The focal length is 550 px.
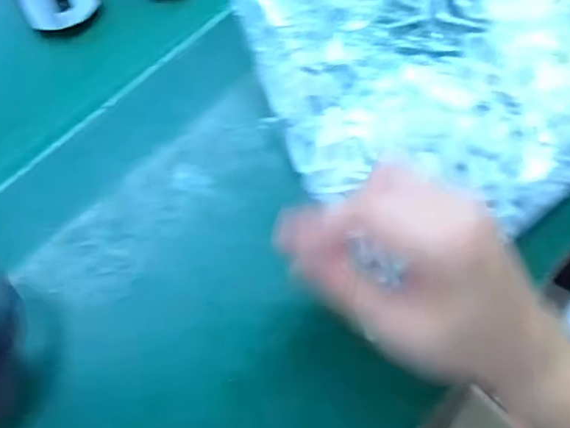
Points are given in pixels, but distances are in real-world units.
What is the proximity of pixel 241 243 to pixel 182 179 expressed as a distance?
6.2cm

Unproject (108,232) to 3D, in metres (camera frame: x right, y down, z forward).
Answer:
(-0.123, 0.012, 0.366)

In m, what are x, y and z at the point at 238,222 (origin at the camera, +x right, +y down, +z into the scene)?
(-0.035, 0.005, 0.387)

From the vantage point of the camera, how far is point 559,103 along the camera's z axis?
413 mm

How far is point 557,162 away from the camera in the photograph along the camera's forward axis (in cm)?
40.3

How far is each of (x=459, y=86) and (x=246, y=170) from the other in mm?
169

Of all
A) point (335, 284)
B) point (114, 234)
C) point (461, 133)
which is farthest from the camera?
point (461, 133)

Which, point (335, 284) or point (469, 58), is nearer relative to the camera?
point (335, 284)

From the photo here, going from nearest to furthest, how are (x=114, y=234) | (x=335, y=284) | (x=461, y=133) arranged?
(x=335, y=284), (x=114, y=234), (x=461, y=133)

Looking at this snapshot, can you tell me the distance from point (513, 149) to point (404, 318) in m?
0.18

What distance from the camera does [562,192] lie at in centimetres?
40.1

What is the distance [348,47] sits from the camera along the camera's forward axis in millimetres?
418

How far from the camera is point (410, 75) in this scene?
0.42 m

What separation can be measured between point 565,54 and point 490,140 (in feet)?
0.30

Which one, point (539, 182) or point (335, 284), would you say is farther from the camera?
point (539, 182)

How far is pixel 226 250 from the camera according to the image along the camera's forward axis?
0.38 meters

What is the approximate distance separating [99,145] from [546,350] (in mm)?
316

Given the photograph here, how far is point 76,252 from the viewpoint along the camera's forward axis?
354 mm

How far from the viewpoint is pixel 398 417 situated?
0.37 m

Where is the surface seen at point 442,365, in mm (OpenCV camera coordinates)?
(73, 72, 282)

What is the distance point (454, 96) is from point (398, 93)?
41 mm

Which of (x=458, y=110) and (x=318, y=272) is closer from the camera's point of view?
(x=318, y=272)

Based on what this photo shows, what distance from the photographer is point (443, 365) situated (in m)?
0.28
